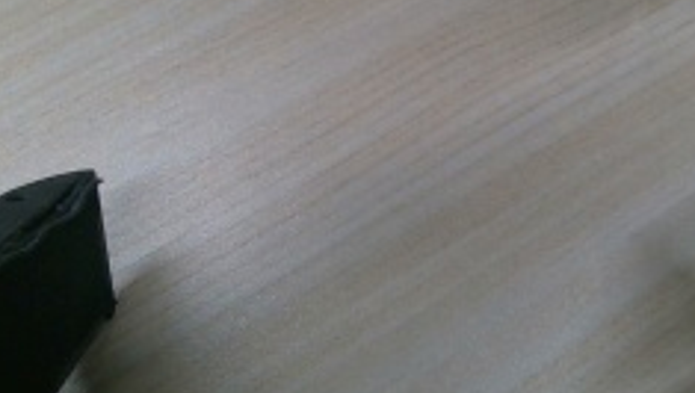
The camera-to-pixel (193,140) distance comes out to 11.2 centimeters.
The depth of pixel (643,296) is 9.9 centimeters.
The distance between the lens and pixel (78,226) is 7.8 centimeters.
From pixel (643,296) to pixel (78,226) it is 8.2 centimeters.
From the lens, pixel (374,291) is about 10.1 centimeters away.
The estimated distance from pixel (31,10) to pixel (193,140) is 4.5 centimeters.
